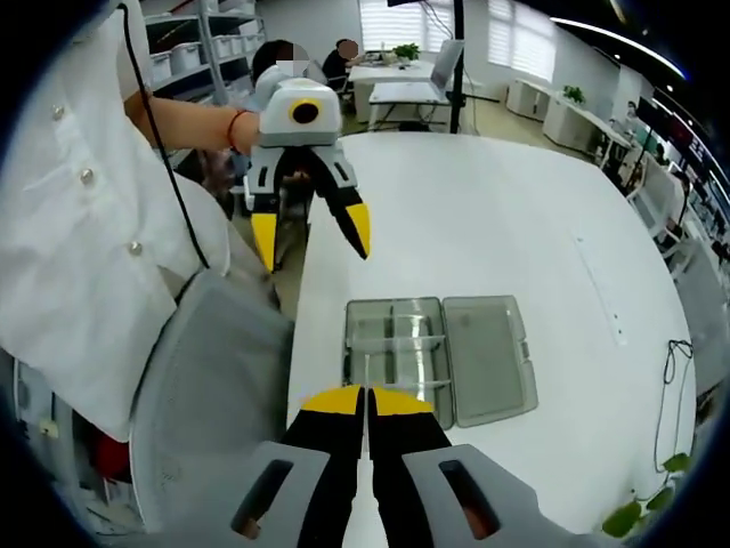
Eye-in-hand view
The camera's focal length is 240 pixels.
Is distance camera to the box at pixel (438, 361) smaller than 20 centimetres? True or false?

false

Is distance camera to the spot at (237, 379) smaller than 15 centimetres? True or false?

false

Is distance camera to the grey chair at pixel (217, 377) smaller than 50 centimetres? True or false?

true

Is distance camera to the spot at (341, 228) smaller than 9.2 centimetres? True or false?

false

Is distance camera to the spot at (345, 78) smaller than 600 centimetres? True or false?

true

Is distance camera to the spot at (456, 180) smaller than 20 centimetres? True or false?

false

